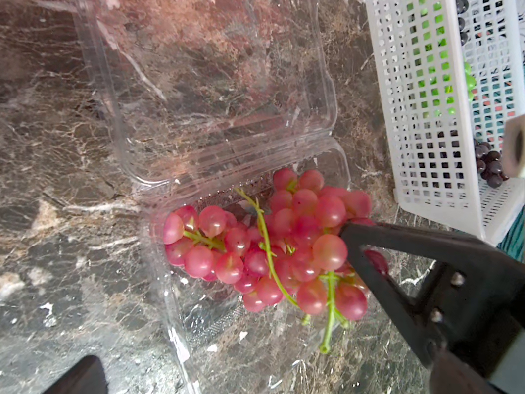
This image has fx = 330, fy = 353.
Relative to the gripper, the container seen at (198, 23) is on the left.
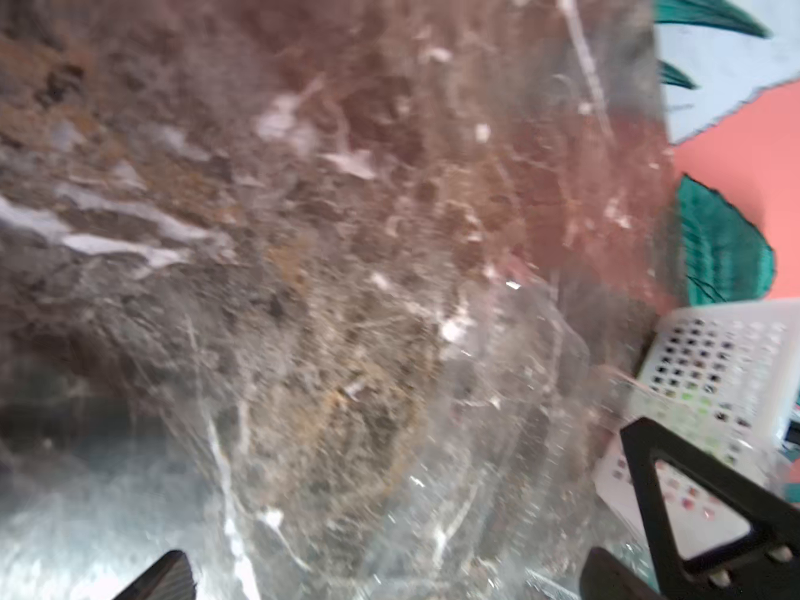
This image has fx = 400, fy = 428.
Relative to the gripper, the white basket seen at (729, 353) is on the right.
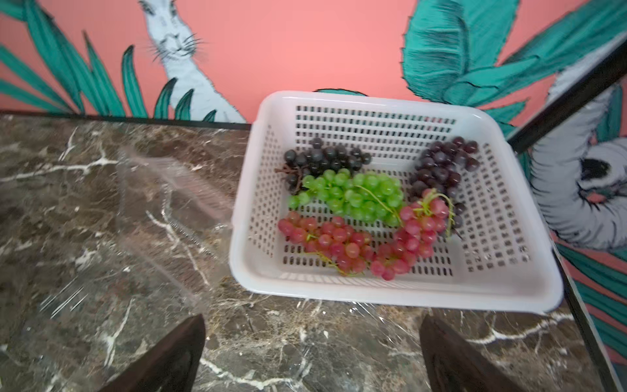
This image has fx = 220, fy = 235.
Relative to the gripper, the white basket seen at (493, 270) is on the right.
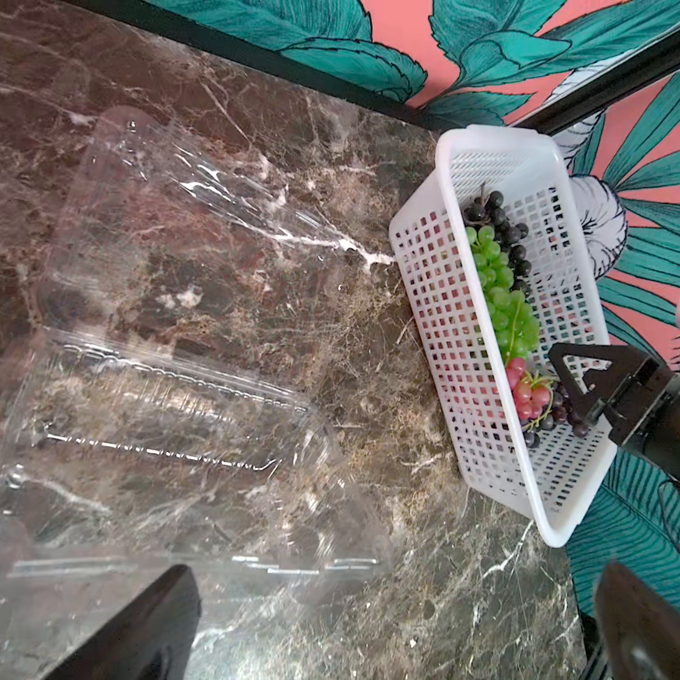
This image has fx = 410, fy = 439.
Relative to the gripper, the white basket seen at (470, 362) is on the right.
